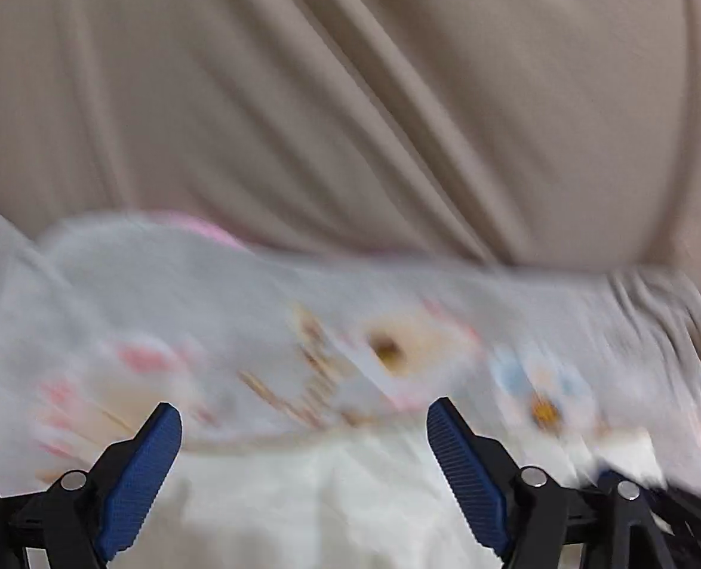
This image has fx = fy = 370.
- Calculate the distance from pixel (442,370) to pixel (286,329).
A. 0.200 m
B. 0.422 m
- A
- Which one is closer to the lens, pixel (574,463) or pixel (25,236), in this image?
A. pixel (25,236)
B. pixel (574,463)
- B
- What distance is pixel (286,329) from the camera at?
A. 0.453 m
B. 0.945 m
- A
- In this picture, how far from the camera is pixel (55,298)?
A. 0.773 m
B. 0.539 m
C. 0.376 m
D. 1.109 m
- C
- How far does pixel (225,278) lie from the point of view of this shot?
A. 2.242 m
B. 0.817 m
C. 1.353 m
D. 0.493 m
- D
